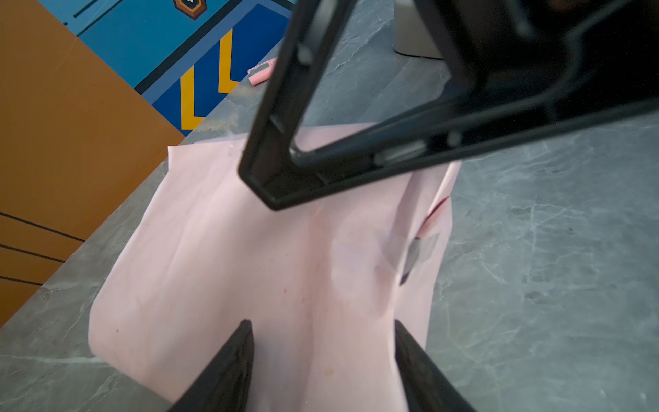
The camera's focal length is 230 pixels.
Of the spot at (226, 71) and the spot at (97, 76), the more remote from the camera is the spot at (226, 71).
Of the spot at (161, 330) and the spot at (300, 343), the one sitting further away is the spot at (161, 330).
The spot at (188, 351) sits 0.107 m from the camera.
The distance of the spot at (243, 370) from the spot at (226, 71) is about 0.415 m.
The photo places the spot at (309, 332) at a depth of 0.086 m.
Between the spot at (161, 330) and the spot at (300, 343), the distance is 0.079 m.
